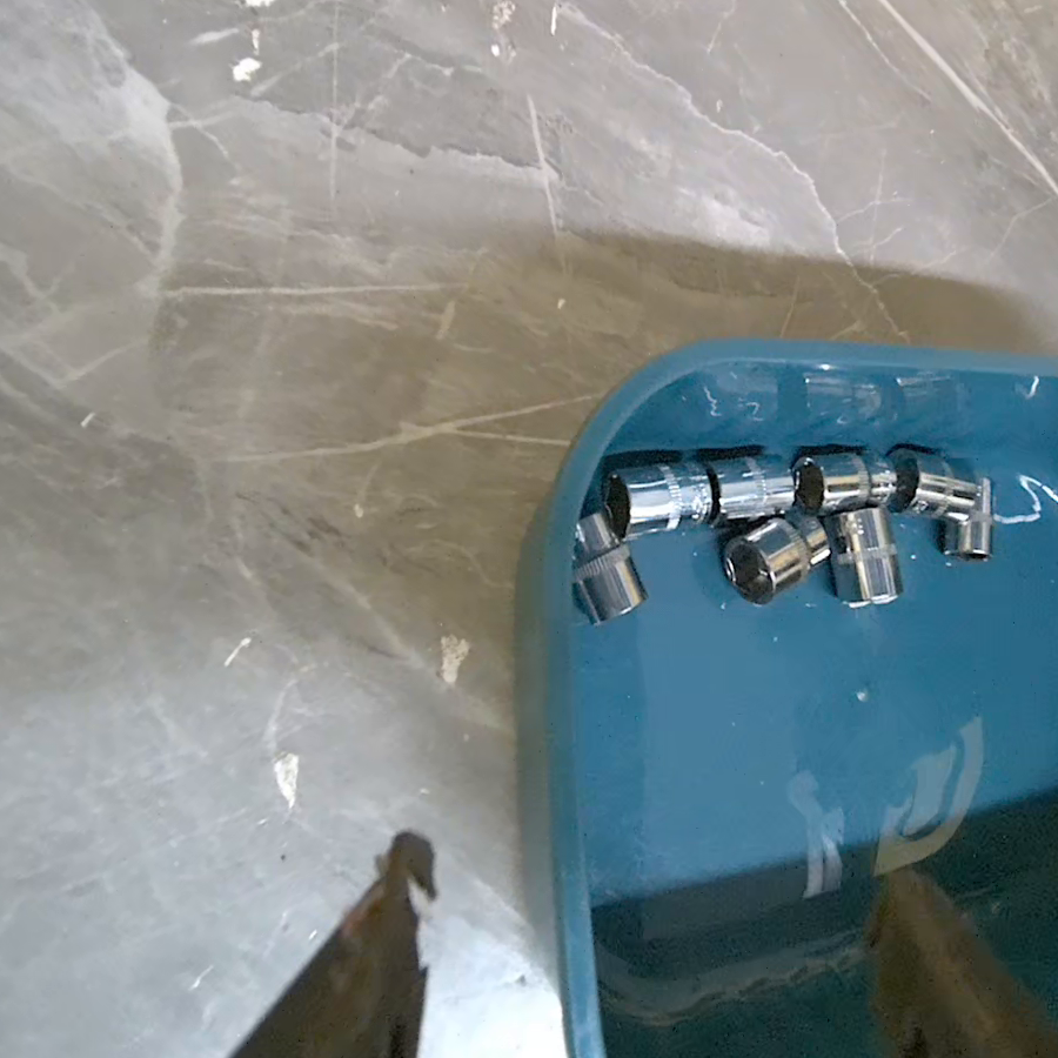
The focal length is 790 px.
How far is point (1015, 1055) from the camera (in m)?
0.066
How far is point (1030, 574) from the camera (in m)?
0.281
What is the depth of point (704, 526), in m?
0.228
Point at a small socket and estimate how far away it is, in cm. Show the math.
Position in the image: (771, 551)
Opposite edges: (730, 580), (821, 527)
Size in the image = √((821 − 730)² + (580 − 527)²) = 105 px
Real size ≈ 3.0 cm
Depth = focal length × real size / size in the image = 790 × 3.0 / 105 = 22.6 cm
